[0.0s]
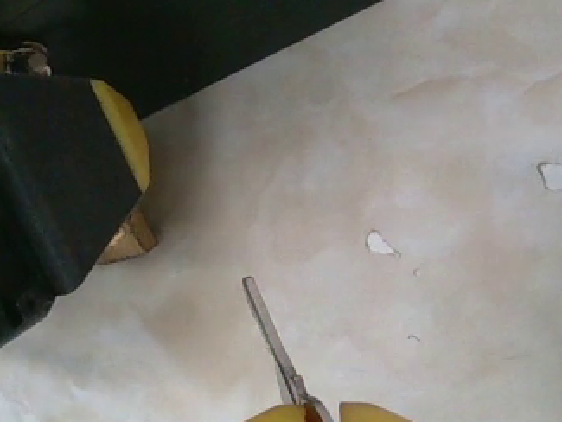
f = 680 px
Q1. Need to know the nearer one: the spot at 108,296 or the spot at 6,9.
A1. The spot at 6,9.

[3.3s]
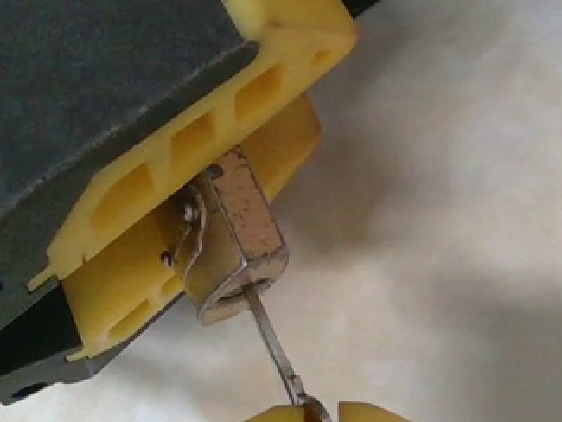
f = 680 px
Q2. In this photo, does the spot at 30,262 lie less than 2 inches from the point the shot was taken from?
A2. No.

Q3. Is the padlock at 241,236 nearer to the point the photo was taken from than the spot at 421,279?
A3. Yes.

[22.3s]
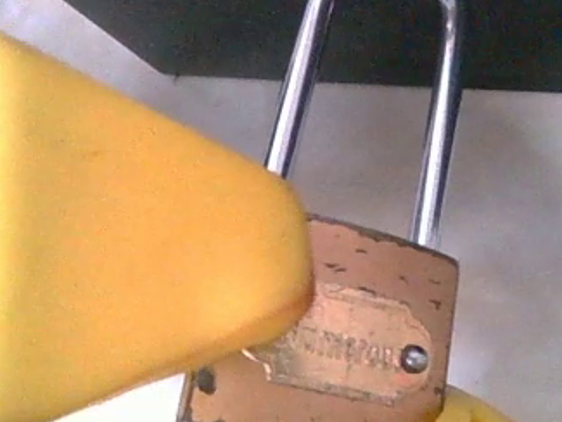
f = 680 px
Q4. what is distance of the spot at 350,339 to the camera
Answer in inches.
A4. 3.2 inches.

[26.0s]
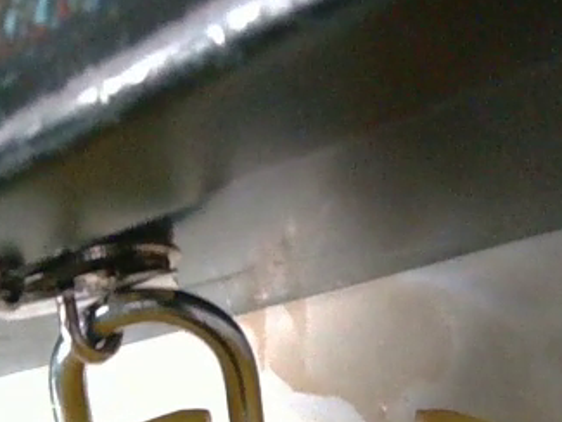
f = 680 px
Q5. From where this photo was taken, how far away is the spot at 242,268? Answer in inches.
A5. 3.5 inches.

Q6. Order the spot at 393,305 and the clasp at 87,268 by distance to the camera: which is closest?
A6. The clasp at 87,268.

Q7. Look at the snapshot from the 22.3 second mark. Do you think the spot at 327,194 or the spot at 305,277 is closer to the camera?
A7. The spot at 305,277.

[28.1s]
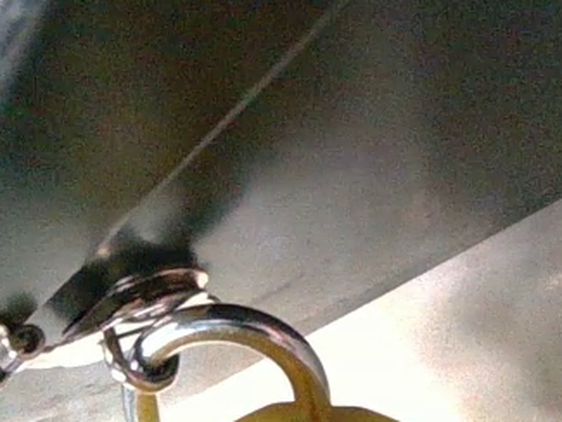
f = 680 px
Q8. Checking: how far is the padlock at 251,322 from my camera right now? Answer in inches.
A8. 3.0 inches.

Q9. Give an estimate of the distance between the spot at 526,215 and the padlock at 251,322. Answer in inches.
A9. 1.9 inches.

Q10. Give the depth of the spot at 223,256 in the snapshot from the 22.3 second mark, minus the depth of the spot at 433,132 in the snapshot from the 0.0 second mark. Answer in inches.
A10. -5.0 inches.

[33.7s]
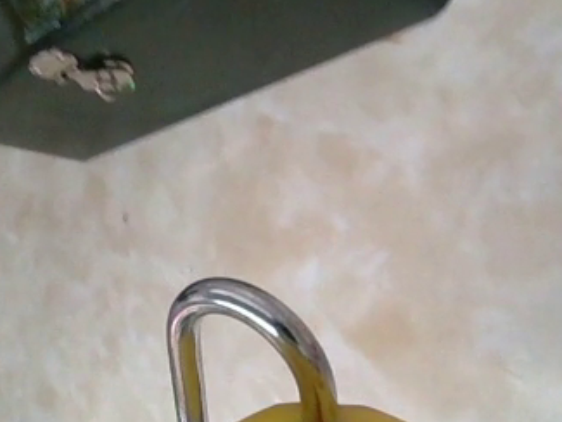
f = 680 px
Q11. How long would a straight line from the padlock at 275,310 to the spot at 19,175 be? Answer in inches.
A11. 15.0 inches.

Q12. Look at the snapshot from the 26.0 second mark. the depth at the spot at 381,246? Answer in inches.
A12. 3.5 inches.

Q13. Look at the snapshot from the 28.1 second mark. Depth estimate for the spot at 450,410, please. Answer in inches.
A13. 4.5 inches.

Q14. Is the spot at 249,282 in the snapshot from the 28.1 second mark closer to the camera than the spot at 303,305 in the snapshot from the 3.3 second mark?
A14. Yes.

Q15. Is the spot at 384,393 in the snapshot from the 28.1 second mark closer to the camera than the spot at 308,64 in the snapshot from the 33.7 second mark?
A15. Yes.

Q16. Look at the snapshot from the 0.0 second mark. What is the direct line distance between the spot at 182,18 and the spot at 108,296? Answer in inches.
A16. 4.2 inches.

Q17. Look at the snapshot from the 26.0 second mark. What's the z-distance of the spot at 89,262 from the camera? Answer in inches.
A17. 2.7 inches.

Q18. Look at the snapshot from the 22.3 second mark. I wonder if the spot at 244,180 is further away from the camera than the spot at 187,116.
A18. No.

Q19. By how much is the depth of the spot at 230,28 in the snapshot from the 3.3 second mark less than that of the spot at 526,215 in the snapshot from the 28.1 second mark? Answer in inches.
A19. 0.8 inches.

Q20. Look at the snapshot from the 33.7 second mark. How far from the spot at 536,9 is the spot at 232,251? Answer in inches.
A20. 5.8 inches.

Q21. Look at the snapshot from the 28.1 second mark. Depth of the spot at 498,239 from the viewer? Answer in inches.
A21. 4.2 inches.

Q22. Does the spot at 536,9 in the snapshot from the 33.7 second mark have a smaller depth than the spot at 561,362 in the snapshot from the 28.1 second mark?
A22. No.

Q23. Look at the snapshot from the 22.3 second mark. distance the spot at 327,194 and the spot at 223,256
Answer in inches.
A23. 4.0 inches.

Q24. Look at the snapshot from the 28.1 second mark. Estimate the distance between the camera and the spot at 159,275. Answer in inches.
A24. 3.1 inches.

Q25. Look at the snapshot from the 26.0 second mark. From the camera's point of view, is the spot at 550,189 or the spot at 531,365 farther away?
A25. The spot at 531,365.

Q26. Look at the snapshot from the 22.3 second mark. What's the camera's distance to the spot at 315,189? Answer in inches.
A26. 6.5 inches.

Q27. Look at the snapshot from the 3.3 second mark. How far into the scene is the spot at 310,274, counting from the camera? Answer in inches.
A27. 5.7 inches.

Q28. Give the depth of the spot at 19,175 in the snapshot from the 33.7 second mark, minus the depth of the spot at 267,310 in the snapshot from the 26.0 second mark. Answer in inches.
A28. 11.5 inches.

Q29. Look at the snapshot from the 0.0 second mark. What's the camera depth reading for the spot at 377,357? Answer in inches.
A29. 7.1 inches.

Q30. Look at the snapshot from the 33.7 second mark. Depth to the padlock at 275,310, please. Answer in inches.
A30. 3.2 inches.

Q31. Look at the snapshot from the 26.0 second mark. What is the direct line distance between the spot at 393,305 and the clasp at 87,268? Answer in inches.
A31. 2.5 inches.

